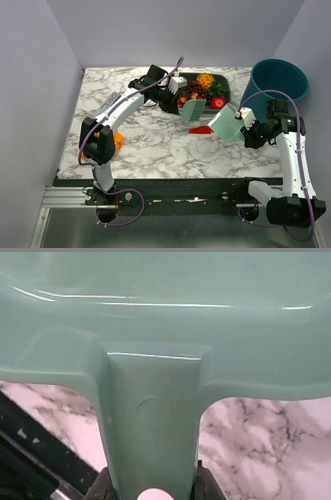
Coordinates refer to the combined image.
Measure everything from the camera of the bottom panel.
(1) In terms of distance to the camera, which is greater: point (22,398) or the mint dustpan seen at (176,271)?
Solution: point (22,398)
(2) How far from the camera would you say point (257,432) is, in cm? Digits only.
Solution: 32.0
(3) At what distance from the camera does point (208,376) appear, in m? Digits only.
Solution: 0.103
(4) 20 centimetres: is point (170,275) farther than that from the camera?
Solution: No
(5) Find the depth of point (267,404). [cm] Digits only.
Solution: 31.3
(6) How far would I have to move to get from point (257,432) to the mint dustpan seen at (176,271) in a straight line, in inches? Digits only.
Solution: 9.0
